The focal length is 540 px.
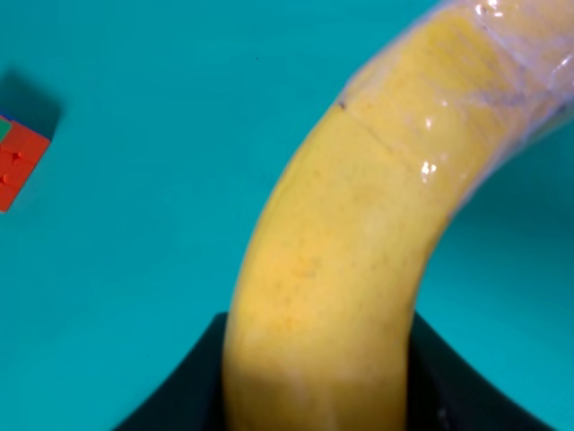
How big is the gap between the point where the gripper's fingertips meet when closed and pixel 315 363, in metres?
0.04

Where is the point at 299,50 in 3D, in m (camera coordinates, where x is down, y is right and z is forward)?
(-0.101, 0.004, 0.327)

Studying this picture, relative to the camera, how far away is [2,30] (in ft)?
1.20

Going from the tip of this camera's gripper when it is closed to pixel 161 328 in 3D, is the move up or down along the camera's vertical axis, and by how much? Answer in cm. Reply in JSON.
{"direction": "down", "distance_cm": 3.2}

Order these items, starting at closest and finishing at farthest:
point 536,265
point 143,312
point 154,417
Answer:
1. point 154,417
2. point 536,265
3. point 143,312

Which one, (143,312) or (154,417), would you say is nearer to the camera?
(154,417)

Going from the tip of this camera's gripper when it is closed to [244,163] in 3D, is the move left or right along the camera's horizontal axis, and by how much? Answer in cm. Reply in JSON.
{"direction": "left", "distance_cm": 3.2}

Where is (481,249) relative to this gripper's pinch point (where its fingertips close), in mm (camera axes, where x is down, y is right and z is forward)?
(-14, 98, 170)

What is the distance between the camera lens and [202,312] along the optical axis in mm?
310

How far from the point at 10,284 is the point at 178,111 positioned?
147 millimetres

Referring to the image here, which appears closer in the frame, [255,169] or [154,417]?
[154,417]

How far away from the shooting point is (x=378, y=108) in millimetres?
85

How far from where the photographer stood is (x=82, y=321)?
32.2 cm

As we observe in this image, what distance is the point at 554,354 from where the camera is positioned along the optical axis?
27.8cm

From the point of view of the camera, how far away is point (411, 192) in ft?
0.27

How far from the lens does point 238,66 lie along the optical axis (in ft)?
1.09

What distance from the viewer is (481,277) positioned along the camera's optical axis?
29.0 centimetres

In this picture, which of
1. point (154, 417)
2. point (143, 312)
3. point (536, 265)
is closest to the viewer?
point (154, 417)

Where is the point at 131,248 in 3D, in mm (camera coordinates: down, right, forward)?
(18, -96, 324)

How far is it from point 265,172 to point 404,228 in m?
0.24

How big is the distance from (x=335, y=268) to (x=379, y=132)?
0.073 feet

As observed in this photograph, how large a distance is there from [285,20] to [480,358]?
223mm

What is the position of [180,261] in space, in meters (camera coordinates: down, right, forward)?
(0.025, -0.065, 0.318)

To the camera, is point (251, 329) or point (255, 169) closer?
point (251, 329)

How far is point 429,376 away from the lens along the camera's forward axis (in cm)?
8.3

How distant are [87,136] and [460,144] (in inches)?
11.88
